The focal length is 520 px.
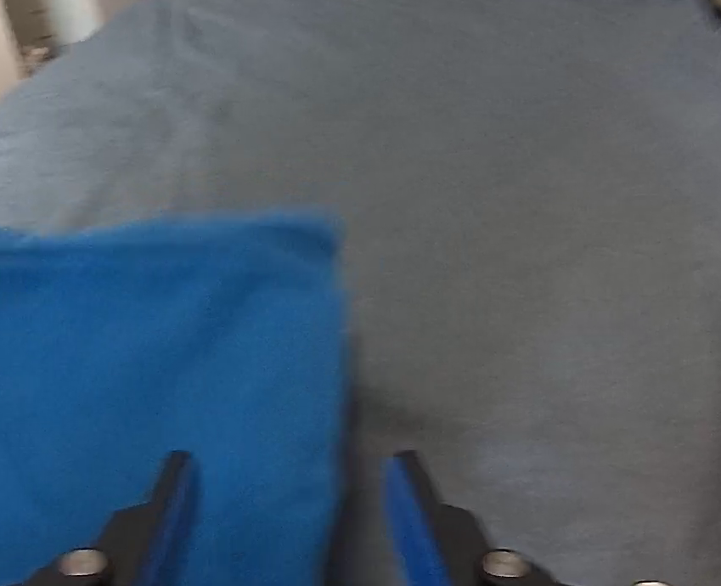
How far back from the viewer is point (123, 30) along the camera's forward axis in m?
0.921

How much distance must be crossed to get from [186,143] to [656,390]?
46.5cm

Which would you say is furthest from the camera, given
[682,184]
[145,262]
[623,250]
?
[682,184]

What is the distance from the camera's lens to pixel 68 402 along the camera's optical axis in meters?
0.124

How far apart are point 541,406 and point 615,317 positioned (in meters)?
0.099

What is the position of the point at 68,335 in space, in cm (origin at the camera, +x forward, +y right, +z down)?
(13.3, -8.3, 1.2)

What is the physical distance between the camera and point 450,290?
0.335 metres

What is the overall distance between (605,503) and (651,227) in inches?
10.62

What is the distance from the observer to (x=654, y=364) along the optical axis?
0.957ft

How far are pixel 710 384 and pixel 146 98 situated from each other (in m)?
0.671

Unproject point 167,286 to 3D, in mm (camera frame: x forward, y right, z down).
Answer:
(147, -57, -2)

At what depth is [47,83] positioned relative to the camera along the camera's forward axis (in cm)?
70.5

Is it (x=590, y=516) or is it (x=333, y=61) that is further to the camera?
(x=333, y=61)

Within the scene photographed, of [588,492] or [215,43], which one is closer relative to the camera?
[588,492]

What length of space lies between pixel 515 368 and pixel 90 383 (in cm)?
23.0

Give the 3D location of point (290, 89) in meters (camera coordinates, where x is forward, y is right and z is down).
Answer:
(0.594, -0.079, -0.246)

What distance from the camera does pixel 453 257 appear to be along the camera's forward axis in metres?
0.359

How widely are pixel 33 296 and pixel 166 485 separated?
0.088 meters

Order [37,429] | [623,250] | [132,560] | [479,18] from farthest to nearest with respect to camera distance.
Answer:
1. [479,18]
2. [623,250]
3. [37,429]
4. [132,560]

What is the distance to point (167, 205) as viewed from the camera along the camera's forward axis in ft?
1.338

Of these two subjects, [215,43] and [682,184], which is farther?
[215,43]

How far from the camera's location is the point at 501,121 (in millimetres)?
536

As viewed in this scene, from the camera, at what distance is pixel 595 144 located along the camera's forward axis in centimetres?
51.0
